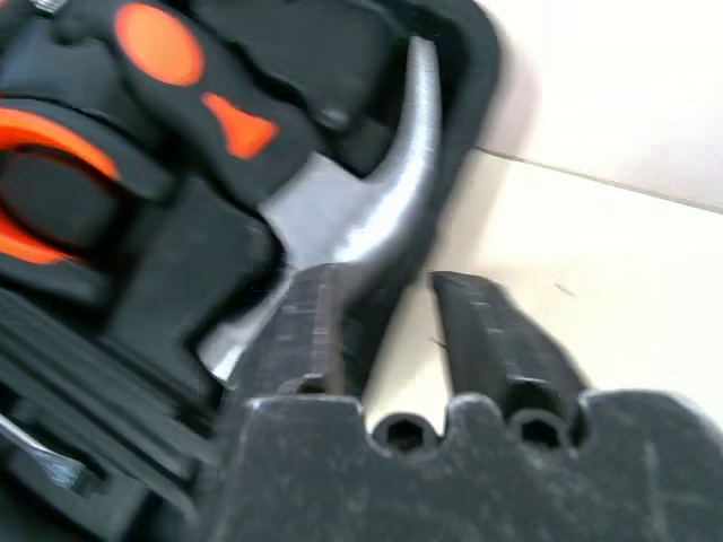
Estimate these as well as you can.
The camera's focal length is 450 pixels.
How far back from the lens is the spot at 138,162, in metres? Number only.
0.129
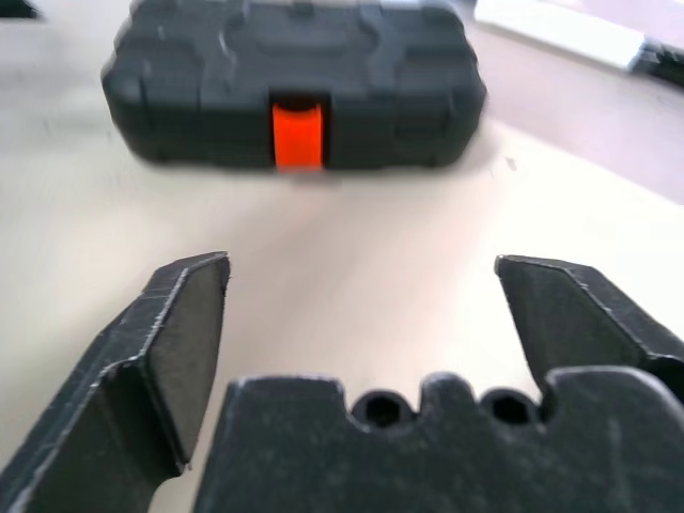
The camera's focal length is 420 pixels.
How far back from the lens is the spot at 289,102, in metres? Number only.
0.227
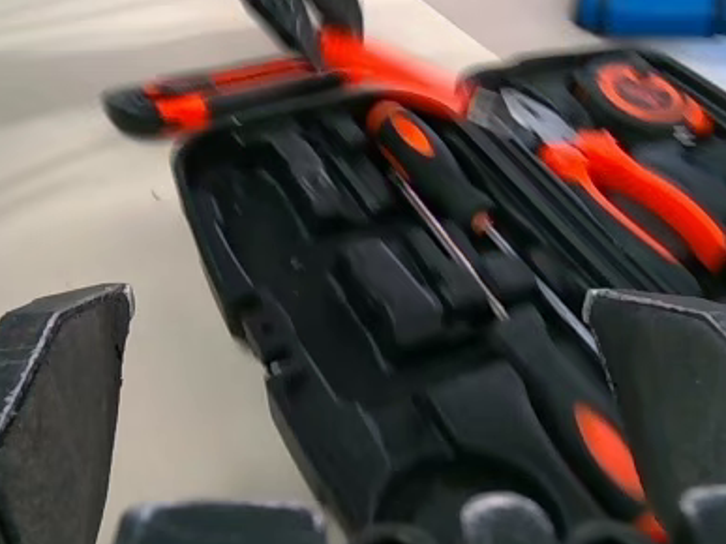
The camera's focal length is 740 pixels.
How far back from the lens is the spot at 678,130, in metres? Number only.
0.366
